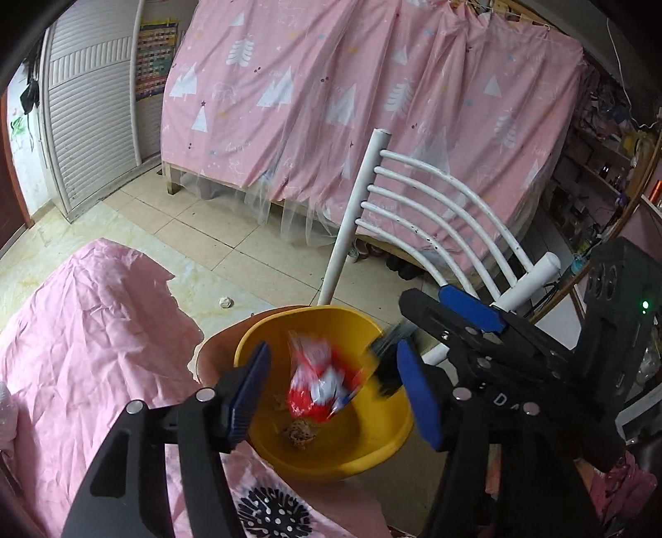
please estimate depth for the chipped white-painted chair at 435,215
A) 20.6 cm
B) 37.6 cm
B
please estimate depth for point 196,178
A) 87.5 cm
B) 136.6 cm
B
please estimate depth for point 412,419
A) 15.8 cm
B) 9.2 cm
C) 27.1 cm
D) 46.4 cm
C
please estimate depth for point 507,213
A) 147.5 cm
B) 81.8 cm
B
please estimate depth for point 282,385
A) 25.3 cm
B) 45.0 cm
B
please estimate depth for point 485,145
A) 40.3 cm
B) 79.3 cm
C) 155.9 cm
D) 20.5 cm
B
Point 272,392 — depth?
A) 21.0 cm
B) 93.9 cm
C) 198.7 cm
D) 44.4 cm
D
